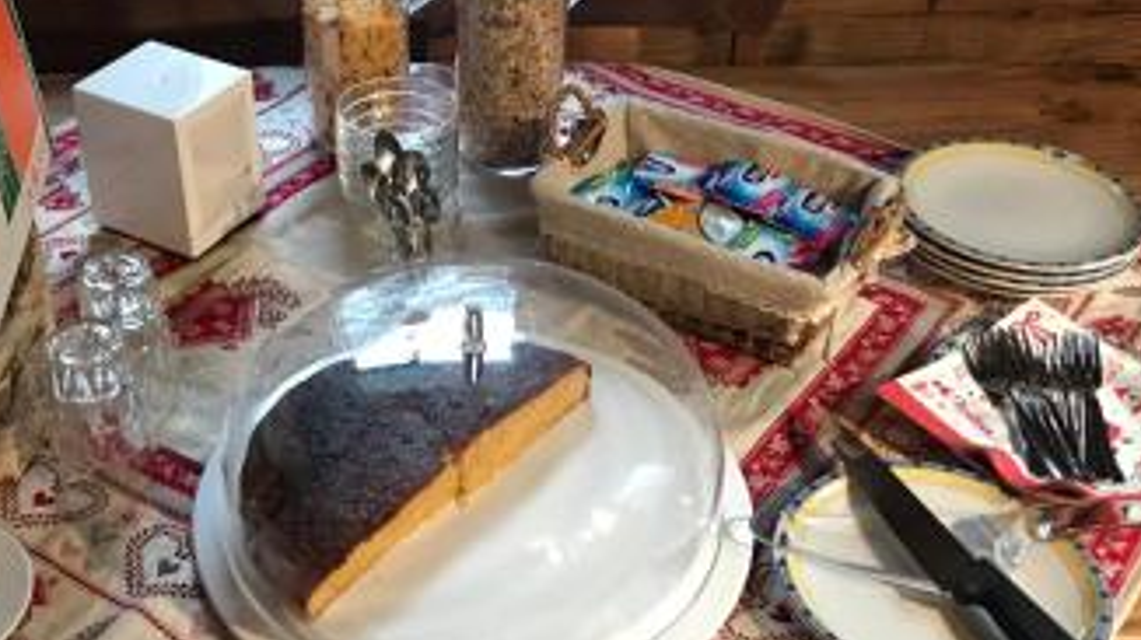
### Longest side of the wicker basket — how long? I need it in m.
Roughly 0.24 meters.

### Report the point-to-point distance between the glass cake dome @ (467,480) and the white ceramic plate @ (481,624). I need it in m.
Looks like 0.11 meters.

